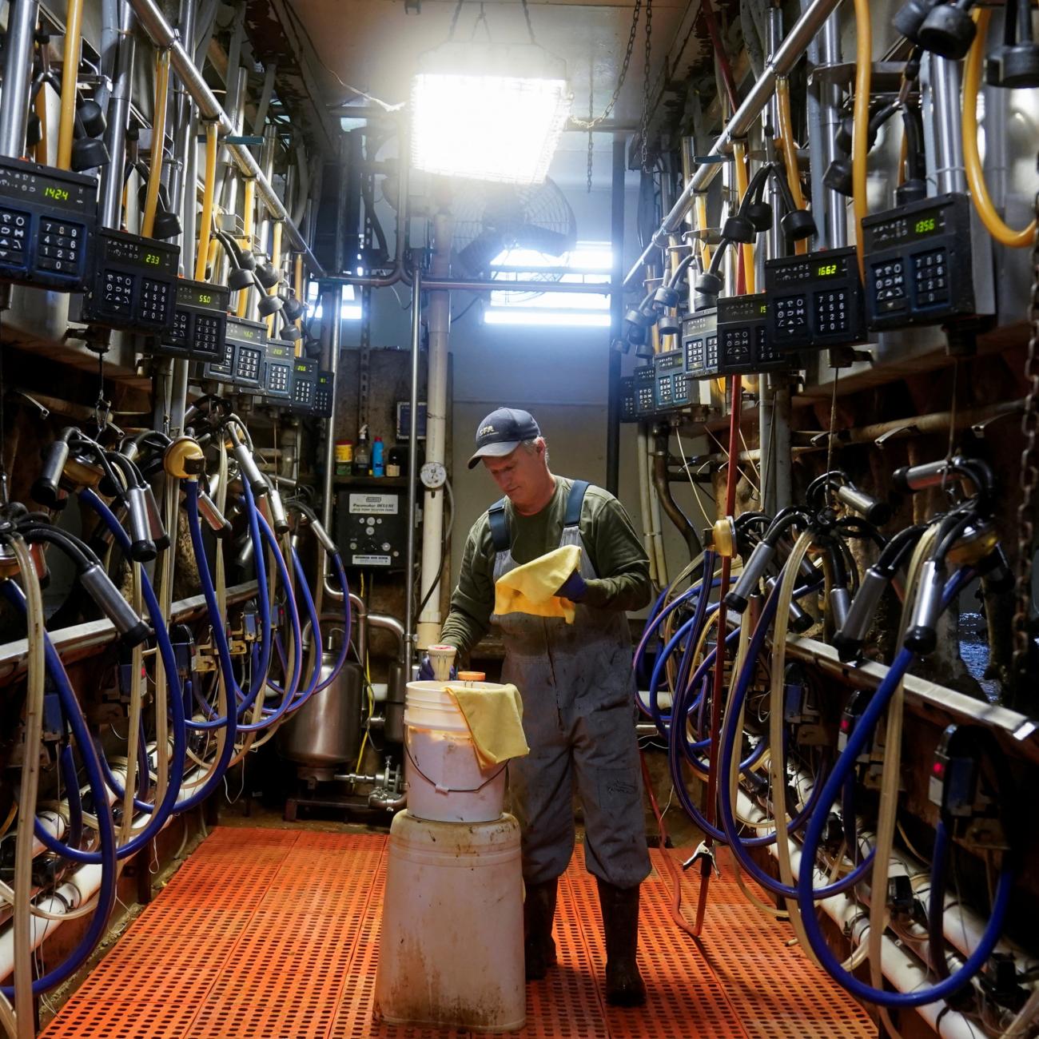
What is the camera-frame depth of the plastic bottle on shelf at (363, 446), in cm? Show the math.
Opposite edges: (363, 424), (361, 474)
True size parallel to the image plane ~ 29.9 cm
Size in the image = sqrt((363 - 361)**2 + (474 - 424)**2) = 50 px
Focal length ~ 1010 px
Depth = focal length * true size / size in the image = 1010 * 29.9 / 50 = 604.0 cm
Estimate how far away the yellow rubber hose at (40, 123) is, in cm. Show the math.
Opposite edges: (42, 84), (42, 164)
True size parallel to the image plane ~ 19.6 cm
Size in the image = 164 - 84 = 80 px
Depth = focal length * true size / size in the image = 1010 * 19.6 / 80 = 247.4 cm
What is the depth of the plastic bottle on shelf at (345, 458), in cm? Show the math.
Opposite edges: (344, 441), (344, 475)
True size parallel to the image plane ~ 20.8 cm
Size in the image = 475 - 441 = 34 px
Depth = focal length * true size / size in the image = 1010 * 20.8 / 34 = 617.9 cm
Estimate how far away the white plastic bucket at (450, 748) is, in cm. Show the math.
Opposite edges: (453, 682), (453, 823)
True size parallel to the image plane ~ 36.5 cm
Size in the image = 823 - 682 = 141 px
Depth = focal length * true size / size in the image = 1010 * 36.5 / 141 = 261.5 cm
